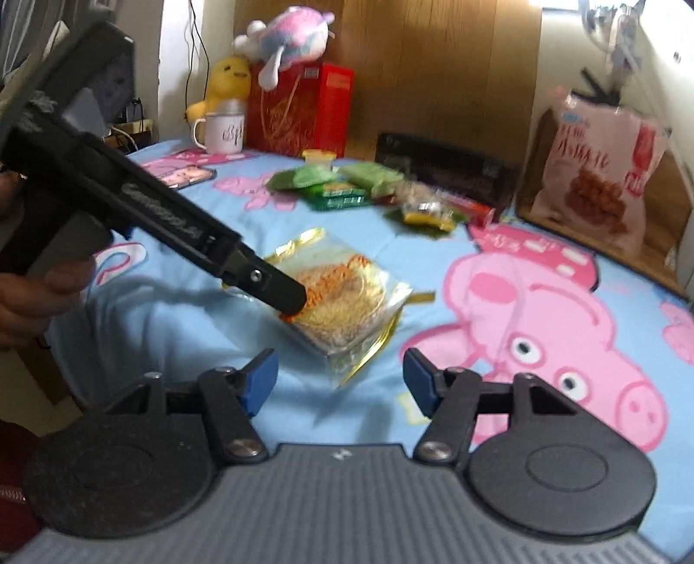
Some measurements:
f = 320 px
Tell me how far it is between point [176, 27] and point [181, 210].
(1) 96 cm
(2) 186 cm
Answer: 1
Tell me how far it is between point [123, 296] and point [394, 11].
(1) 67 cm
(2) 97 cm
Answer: 1
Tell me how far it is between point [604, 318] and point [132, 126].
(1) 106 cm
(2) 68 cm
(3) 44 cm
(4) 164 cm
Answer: 1
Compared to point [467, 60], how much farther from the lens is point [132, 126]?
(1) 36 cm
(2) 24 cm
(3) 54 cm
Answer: 2
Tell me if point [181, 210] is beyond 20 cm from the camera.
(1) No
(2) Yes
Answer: 1
